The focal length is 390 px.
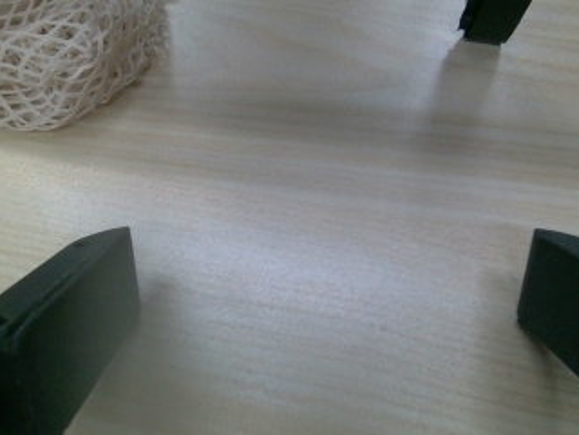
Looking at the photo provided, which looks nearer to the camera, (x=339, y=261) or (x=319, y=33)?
(x=339, y=261)

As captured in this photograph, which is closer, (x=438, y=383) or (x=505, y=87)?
(x=438, y=383)

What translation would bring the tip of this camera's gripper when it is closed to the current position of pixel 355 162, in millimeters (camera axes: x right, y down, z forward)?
(10, -23, 5)

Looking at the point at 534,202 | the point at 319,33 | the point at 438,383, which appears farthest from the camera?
the point at 319,33

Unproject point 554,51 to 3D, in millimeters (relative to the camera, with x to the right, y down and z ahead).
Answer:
(94, -59, 138)

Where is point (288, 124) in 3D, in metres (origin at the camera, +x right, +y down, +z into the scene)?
(0.000, -0.029, 0.124)

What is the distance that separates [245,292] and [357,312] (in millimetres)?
28

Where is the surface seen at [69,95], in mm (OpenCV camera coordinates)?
(-66, -37, 117)

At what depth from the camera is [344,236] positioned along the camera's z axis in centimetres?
10.6

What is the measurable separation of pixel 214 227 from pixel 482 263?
7.2 centimetres

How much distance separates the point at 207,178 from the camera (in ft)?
0.376

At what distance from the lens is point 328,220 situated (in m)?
0.108

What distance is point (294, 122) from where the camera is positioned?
0.407 ft

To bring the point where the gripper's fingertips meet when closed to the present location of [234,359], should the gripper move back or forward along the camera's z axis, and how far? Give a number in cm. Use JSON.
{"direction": "back", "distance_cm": 2.0}

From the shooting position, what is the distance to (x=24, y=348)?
5.4 cm

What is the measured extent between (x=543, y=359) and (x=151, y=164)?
11.6 centimetres

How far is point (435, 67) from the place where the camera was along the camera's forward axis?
0.134 m

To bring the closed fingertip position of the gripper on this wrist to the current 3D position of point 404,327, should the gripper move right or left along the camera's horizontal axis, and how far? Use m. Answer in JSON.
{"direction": "right", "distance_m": 0.018}

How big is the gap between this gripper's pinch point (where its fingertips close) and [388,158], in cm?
3.2

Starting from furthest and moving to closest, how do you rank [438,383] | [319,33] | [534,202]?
1. [319,33]
2. [534,202]
3. [438,383]

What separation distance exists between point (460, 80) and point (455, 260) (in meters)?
0.066

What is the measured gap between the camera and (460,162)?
11.7cm

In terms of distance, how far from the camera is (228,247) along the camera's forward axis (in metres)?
0.105

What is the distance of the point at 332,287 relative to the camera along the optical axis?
0.100m

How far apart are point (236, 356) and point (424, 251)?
0.055m

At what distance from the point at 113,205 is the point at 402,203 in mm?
81

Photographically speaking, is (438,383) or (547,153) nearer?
(438,383)
